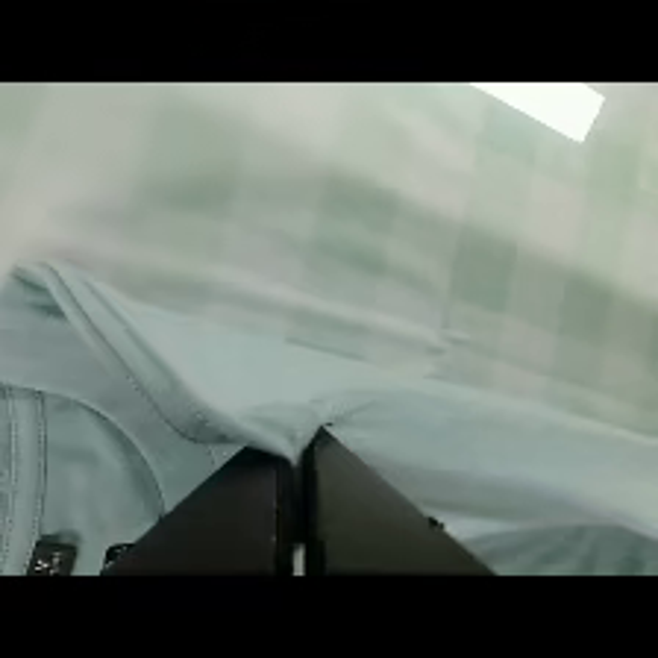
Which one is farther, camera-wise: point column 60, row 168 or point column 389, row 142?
Point column 389, row 142
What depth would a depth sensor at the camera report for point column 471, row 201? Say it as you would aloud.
Three hundred fifty-two millimetres
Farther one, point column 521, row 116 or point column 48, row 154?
Point column 521, row 116
